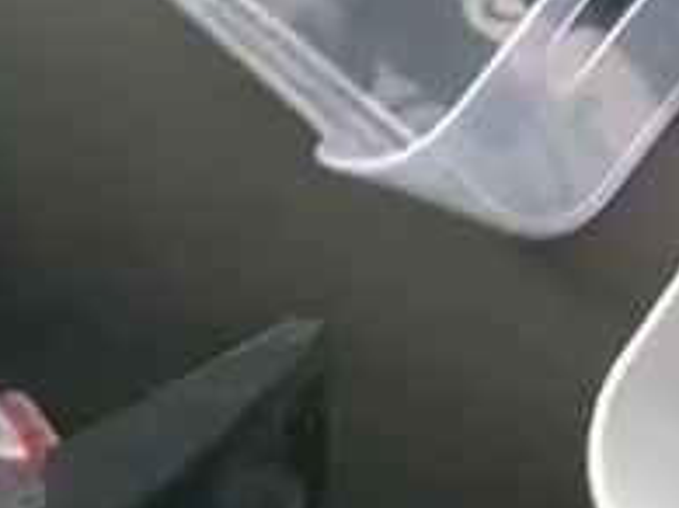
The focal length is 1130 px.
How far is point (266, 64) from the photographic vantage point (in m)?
0.29

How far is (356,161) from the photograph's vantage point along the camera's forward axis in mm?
222

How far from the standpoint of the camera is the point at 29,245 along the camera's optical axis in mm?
398

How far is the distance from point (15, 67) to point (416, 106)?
0.18 m

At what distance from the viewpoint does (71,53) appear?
41.7 cm

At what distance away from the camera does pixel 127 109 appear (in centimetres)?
39.2

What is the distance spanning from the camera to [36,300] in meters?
0.39

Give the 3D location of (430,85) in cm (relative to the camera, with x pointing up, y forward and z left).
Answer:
(4.8, 32.1, -2.6)

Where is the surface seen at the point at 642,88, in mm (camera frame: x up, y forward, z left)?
(38, 253, -70)

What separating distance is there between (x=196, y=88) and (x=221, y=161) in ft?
0.10

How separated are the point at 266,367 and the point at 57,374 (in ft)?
0.94

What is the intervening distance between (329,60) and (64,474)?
27.5cm

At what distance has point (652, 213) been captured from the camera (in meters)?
0.27

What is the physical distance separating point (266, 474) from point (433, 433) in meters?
0.20

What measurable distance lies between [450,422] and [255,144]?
114 mm

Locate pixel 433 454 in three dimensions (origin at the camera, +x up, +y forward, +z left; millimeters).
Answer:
(-50, 287, -24)

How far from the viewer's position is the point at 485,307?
0.953ft

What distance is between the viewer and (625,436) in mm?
180
